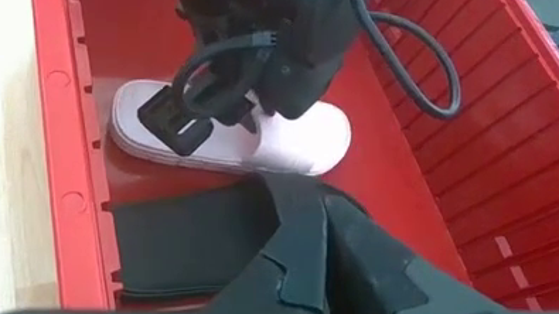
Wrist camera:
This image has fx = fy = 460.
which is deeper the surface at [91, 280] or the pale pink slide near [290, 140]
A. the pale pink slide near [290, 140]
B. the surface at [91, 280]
A. the pale pink slide near [290, 140]
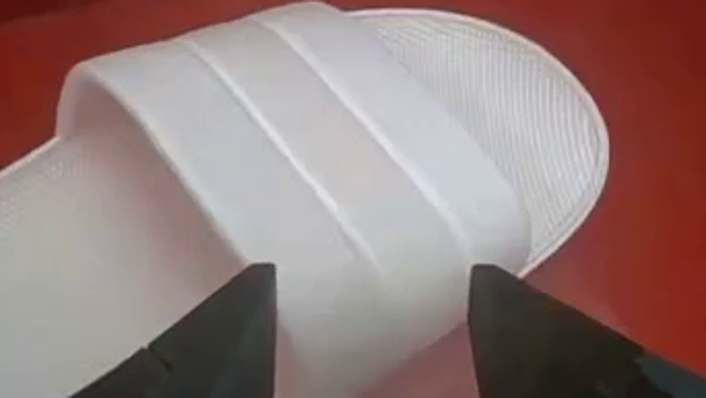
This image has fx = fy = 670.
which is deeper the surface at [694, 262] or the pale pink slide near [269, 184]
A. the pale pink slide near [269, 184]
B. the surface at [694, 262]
B. the surface at [694, 262]
